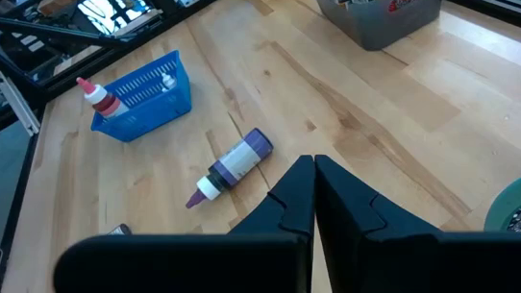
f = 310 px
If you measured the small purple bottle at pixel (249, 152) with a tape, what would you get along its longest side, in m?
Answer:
0.121 meters
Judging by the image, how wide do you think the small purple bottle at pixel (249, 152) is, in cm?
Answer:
3.4 centimeters
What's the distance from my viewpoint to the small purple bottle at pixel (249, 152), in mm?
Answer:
360 millimeters
